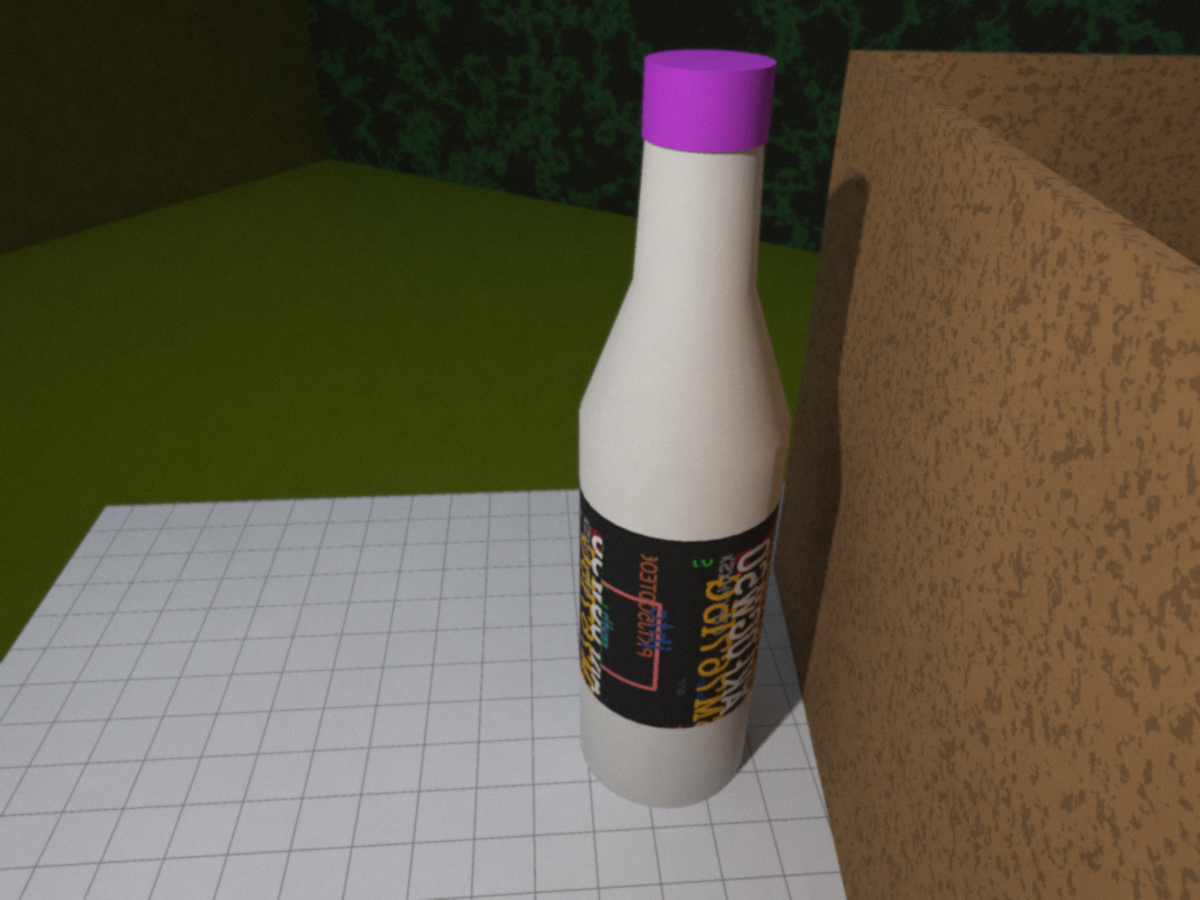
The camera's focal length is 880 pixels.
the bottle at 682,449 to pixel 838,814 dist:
14 cm
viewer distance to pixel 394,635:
37 cm
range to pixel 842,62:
291 cm
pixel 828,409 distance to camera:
31 cm
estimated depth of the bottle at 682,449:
23 cm
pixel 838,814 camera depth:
29 cm
